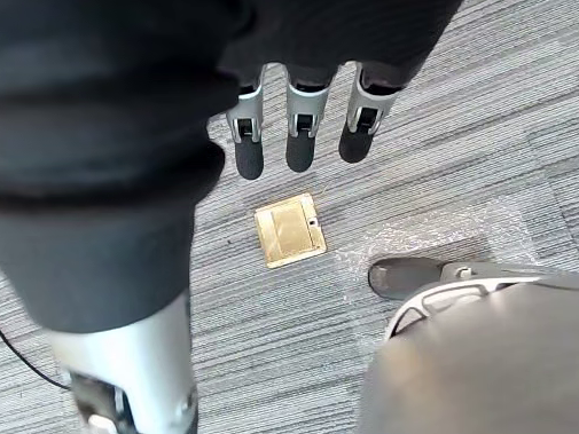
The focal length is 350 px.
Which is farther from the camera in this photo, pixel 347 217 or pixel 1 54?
pixel 347 217

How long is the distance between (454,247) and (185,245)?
21.77 inches

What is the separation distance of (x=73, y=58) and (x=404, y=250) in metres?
0.561

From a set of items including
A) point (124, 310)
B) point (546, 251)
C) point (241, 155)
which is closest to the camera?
point (124, 310)

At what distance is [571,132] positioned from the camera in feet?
1.710

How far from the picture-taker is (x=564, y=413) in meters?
0.114

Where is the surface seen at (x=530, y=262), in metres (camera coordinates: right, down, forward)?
(0.359, 0.068, 0.514)

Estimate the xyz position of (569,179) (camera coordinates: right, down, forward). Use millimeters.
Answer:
(422, -57, 515)

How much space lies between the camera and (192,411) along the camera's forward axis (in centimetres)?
7.5

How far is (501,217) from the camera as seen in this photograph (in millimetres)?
529

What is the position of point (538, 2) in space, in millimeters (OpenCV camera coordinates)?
(413, -356, 556)

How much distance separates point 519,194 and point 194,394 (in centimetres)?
59.2

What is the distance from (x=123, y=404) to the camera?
0.062m

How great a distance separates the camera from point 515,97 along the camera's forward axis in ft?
1.790

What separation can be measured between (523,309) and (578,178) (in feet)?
1.503

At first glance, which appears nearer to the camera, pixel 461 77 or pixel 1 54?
pixel 1 54

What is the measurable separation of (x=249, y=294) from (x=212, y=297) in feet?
0.228

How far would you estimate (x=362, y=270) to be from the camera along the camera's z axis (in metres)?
0.565

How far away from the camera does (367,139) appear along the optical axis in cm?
16.4

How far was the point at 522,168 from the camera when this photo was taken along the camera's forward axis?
531 mm

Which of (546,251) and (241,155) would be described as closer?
(241,155)

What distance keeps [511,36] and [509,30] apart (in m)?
0.011

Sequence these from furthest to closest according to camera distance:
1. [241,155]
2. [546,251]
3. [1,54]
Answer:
[546,251]
[241,155]
[1,54]
